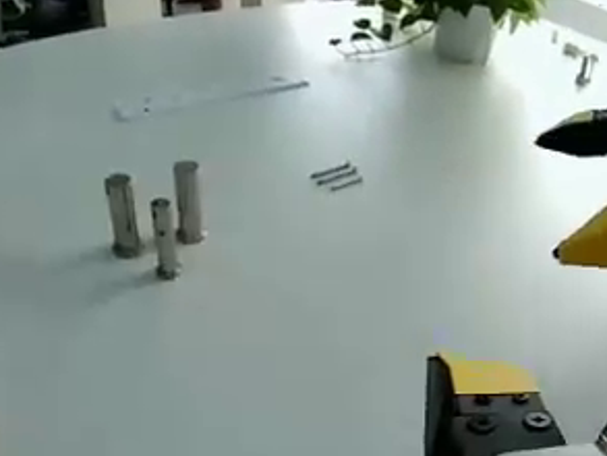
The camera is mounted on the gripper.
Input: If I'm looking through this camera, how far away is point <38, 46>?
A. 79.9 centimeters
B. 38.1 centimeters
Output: A
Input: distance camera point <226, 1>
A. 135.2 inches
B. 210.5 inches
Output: A
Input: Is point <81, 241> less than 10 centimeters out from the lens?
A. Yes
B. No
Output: B
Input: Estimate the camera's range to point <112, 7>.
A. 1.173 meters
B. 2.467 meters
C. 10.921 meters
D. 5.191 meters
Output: B
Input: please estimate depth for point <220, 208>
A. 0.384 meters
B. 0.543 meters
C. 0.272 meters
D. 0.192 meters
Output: A
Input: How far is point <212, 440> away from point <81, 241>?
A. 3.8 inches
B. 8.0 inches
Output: B
